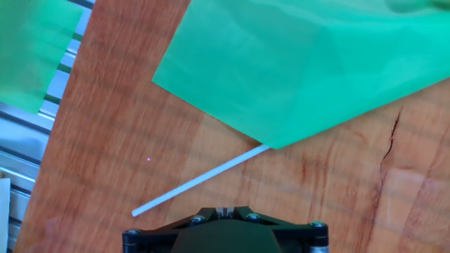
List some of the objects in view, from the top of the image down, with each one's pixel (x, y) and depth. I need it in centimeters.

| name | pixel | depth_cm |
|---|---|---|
| green plastic sheet | [36, 36] | 37.3 |
| green plastic sheet | [280, 74] | 36.9 |
| metal rack | [24, 136] | 38.4 |
| white paper | [5, 183] | 37.9 |

